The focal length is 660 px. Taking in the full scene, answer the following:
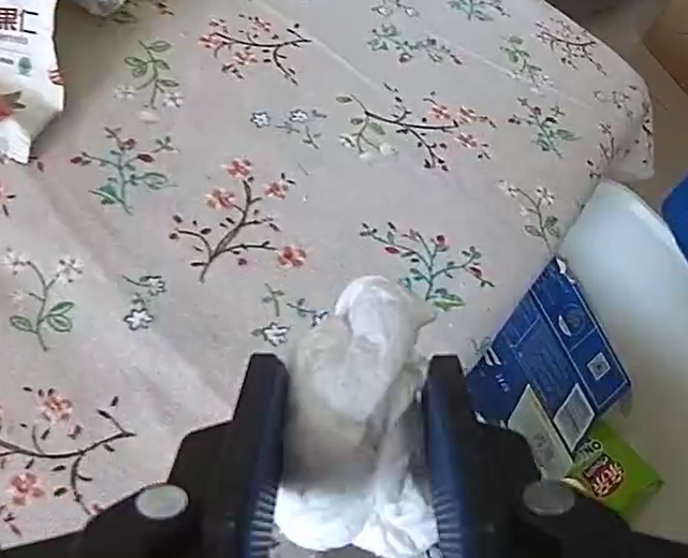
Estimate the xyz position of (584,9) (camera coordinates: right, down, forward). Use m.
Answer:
(0.386, -0.424, 0.941)

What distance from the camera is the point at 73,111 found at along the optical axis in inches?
9.98

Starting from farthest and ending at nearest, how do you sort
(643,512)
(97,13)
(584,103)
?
(643,512), (584,103), (97,13)

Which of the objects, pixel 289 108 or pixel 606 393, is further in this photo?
pixel 606 393

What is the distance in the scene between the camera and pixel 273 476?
103 mm

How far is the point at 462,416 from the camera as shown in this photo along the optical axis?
10.0 cm

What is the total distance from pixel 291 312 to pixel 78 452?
90mm

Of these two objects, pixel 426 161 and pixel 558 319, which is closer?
pixel 426 161

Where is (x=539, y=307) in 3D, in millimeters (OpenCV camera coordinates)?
(137, 21, 450)

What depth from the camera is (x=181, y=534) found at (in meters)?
0.077

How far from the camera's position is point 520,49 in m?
0.375

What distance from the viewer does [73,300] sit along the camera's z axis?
0.701ft

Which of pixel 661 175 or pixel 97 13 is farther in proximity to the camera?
pixel 661 175

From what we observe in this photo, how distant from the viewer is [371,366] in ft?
0.377

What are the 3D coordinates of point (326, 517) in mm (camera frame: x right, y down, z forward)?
(-3, 43, 113)

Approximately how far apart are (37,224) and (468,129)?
0.207 metres

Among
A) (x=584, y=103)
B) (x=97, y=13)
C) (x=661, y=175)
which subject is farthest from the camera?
(x=661, y=175)

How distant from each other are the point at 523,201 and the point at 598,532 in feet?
0.811

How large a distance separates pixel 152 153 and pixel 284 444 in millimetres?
176

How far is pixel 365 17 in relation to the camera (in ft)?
1.131

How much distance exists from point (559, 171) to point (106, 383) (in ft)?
0.786

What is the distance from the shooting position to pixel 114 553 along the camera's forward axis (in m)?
0.071

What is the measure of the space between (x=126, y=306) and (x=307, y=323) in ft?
0.211
